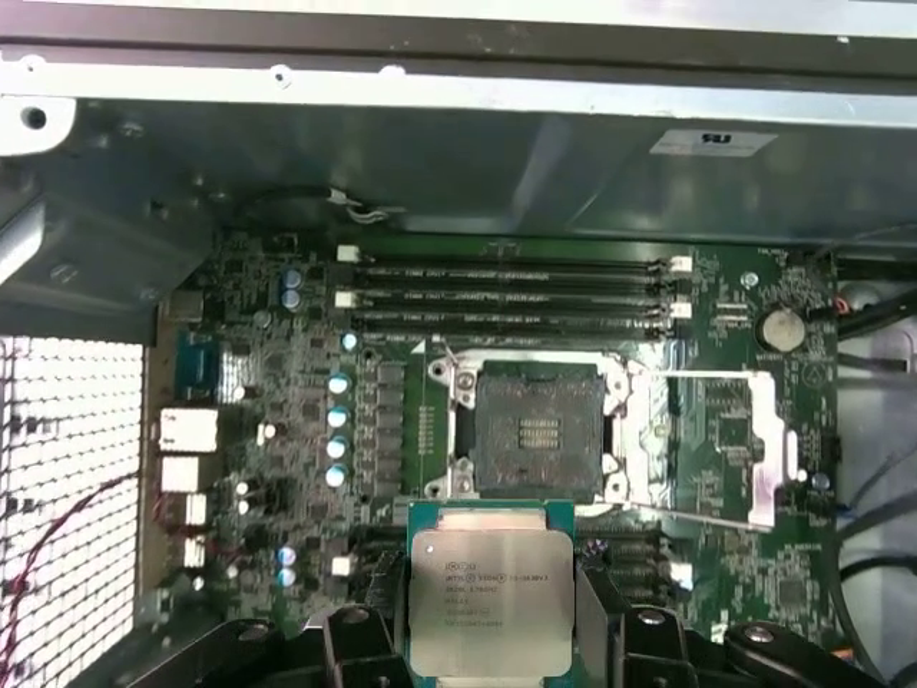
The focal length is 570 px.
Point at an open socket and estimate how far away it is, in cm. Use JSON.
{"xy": [540, 426], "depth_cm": 26.2}
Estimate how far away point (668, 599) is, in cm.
24.9
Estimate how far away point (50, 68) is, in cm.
11.3
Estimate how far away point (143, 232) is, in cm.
17.3
